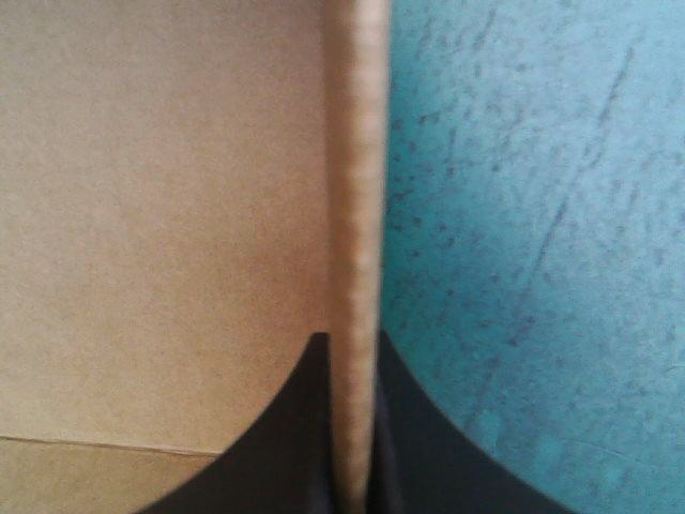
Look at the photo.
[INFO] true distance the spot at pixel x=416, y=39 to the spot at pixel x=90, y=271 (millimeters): 144
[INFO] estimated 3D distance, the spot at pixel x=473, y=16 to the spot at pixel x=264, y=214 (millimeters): 102
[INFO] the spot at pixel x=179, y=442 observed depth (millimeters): 205
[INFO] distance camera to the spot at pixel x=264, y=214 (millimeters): 180
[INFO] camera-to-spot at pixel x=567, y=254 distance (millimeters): 184
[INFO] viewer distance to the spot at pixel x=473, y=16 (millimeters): 189
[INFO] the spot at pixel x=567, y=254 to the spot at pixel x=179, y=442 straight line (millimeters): 160
